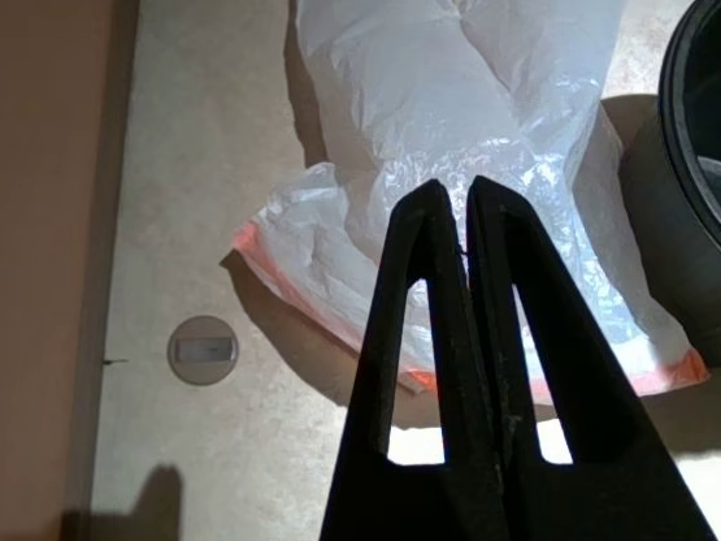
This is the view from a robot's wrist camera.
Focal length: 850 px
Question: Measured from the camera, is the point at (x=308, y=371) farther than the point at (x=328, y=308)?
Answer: Yes.

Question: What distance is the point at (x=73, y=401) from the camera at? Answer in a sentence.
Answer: The distance from the camera to the point at (x=73, y=401) comes out to 26.9in.

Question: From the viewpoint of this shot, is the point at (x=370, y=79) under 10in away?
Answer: No.

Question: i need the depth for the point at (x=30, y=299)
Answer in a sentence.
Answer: The camera sees the point at (x=30, y=299) at a depth of 23.4in.

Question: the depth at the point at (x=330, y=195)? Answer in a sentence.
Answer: Looking through the camera, the point at (x=330, y=195) is about 25.2in away.

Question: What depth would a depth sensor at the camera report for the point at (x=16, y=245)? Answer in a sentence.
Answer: Along the camera's viewing axis, the point at (x=16, y=245) is 22.3in out.

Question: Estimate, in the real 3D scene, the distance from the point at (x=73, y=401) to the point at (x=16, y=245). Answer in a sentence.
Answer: The estimated distance from the point at (x=16, y=245) to the point at (x=73, y=401) is 6.5in.

